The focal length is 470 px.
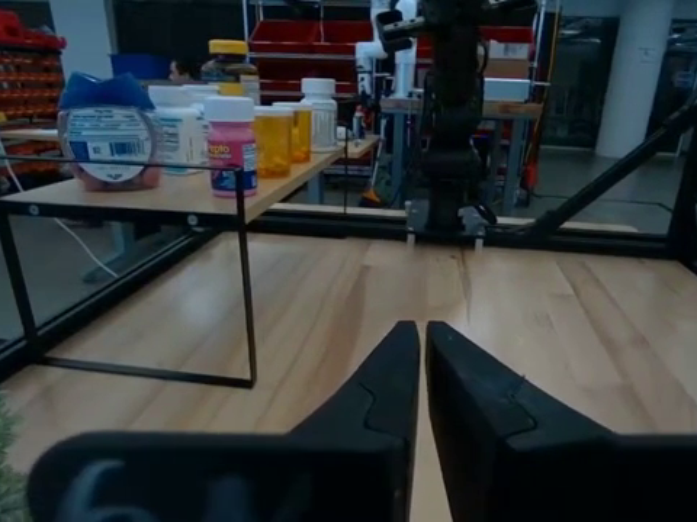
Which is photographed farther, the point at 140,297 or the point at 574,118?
the point at 574,118

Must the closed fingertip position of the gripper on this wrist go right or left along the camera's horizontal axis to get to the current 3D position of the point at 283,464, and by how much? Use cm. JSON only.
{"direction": "left", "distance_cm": 2.3}

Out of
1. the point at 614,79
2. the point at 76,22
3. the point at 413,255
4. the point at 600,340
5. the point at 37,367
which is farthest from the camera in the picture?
the point at 614,79

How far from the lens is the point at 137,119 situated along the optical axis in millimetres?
394

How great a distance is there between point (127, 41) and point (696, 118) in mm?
5282

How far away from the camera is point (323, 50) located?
4682mm

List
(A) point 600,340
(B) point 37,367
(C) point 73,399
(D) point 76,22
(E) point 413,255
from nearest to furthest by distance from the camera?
(C) point 73,399 < (B) point 37,367 < (A) point 600,340 < (E) point 413,255 < (D) point 76,22

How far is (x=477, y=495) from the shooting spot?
7.1 cm

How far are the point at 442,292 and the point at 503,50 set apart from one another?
275.7 centimetres

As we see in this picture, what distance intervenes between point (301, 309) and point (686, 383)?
0.384m

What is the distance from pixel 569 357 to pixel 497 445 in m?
0.431

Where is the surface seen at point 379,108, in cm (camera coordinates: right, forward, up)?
(17.4, 255.7, 83.2)

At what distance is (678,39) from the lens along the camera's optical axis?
481.2 cm

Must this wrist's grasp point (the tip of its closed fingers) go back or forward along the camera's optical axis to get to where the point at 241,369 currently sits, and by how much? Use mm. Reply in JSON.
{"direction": "forward", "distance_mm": 313}

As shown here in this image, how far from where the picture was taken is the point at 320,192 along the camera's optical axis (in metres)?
2.702

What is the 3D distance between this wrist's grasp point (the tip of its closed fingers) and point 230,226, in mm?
270

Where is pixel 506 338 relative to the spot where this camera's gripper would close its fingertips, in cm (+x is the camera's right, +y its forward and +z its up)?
(14.4, 36.4, -6.0)

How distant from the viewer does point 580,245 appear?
2.360 feet

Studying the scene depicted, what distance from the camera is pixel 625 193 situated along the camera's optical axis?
15.515 feet

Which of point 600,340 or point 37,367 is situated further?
point 600,340

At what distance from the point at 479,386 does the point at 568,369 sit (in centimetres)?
40.3

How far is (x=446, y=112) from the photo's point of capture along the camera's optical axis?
649 millimetres

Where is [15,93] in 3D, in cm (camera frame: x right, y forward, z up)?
(-279.8, 417.3, 141.4)

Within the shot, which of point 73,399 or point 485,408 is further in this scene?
point 73,399

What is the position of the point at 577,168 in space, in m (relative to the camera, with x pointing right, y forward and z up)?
(2.675, 5.297, 1.079)

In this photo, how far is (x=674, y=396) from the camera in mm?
381

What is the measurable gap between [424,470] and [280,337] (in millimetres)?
212
